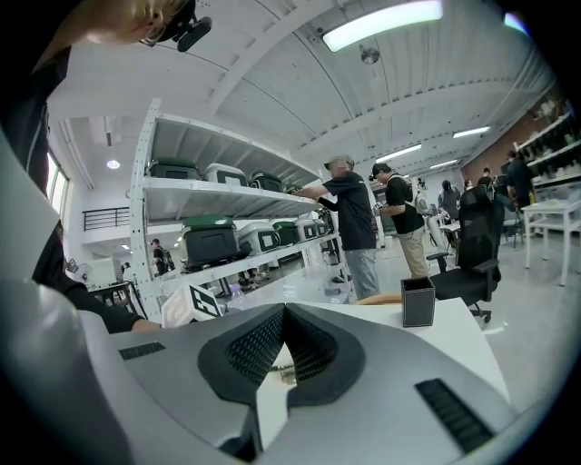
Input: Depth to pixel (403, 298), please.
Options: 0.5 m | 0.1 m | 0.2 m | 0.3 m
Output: 0.3 m
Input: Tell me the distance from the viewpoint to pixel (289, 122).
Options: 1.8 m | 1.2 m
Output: 1.8 m
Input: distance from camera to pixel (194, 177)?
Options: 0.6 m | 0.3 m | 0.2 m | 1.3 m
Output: 0.6 m
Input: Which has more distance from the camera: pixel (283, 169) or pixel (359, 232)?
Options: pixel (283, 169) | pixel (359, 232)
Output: pixel (283, 169)
